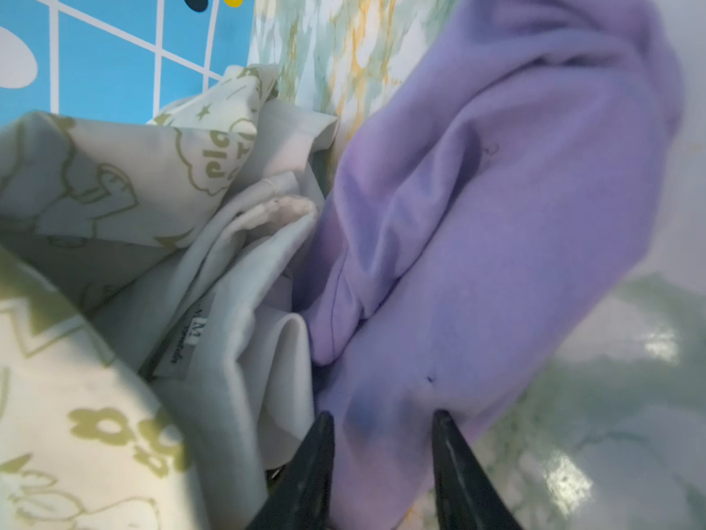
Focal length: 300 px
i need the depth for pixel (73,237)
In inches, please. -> Estimated at 4.1 inches.
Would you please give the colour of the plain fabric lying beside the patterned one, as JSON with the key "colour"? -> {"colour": "purple"}
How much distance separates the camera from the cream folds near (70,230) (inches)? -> It's roughly 4.0 inches from the lens.
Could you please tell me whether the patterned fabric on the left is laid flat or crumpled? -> Crumpled
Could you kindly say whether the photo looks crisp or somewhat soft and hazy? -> Somewhat soft and hazy
